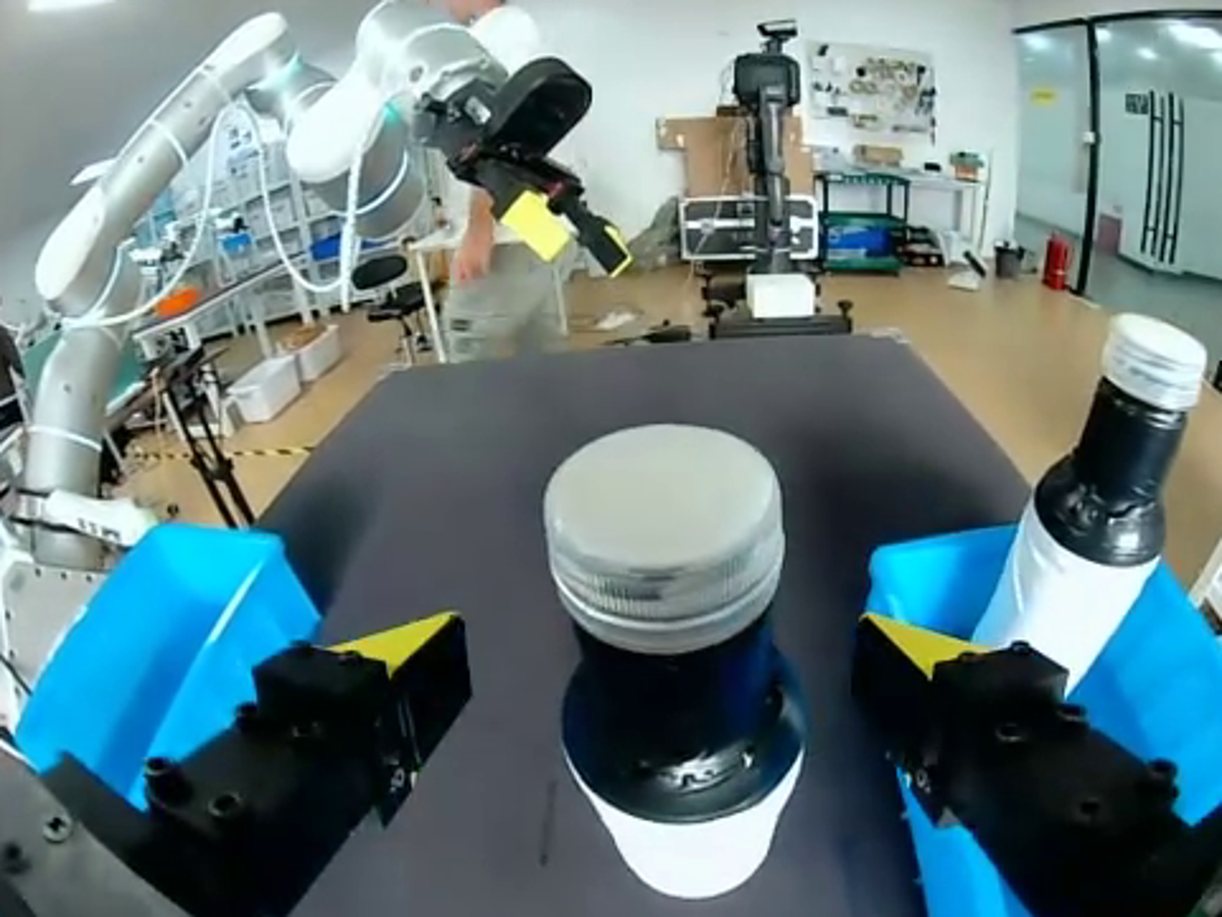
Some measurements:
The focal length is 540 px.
Tap the cap at 666,542 on its right side, camera view. Does the cap at 666,542 end up farther or closer, relative to the bottle at 1088,539?
farther
To bring the camera into contact with one of the bottle at 1088,539 or the cap at 666,542, which needs more travel?
the bottle
